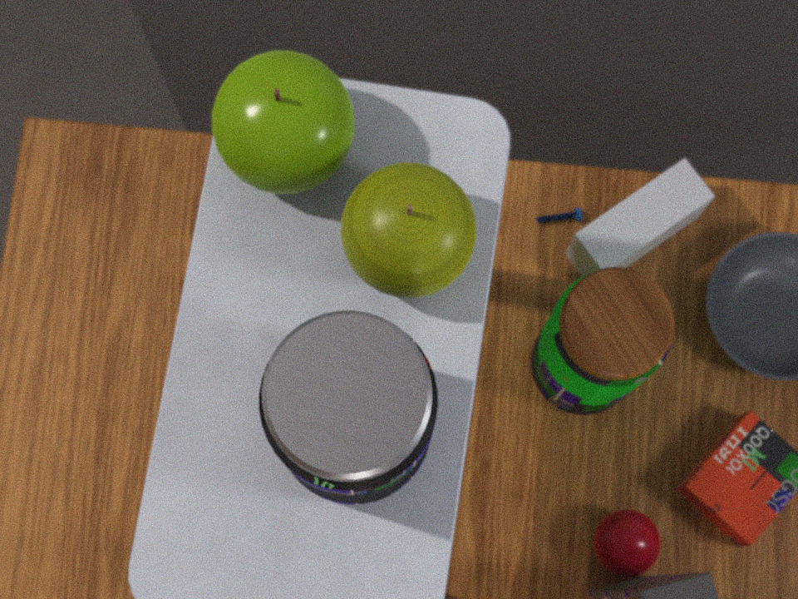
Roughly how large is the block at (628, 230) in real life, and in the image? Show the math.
True size ~ 10.2 cm
Edge pixels: (575, 267), (702, 180)
Apparent size = sqrt((702 - 575)**2 + (267 - 180)**2) = 154 px
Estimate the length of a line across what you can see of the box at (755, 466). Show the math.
True size ~ 7.1 cm
Edge pixels: (709, 520), (781, 437)
Apparent size = sqrt((781 - 709)**2 + (520 - 437)**2) = 110 px
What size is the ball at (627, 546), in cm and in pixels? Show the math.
True size ~ 4.2 cm
Edge pixels: (627, 509), (627, 576)
Apparent size = 576 - 509 = 67 px
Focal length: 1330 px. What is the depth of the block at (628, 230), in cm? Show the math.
Distance from the camera = focal length * true size / apparent size = 1330 * 10.2 / 154 = 88.1 cm
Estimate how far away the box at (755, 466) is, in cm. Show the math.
Distance from the camera = focal length * true size / apparent size = 1330 * 7.1 / 110 = 85.8 cm
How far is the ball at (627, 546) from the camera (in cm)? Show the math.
Distance from the camera = focal length * true size / apparent size = 1330 * 4.2 / 67 = 83.4 cm
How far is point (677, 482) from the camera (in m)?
0.89
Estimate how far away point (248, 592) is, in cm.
61.3
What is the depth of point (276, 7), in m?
1.26
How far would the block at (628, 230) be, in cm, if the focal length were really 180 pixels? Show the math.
Distance from the camera = focal length * true size / apparent size = 180 * 10.2 / 154 = 11.9 cm
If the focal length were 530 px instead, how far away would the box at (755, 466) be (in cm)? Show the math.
Distance from the camera = focal length * true size / apparent size = 530 * 7.1 / 110 = 34.2 cm
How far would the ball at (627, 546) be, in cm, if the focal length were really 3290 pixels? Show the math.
Distance from the camera = focal length * true size / apparent size = 3290 * 4.2 / 67 = 206.2 cm
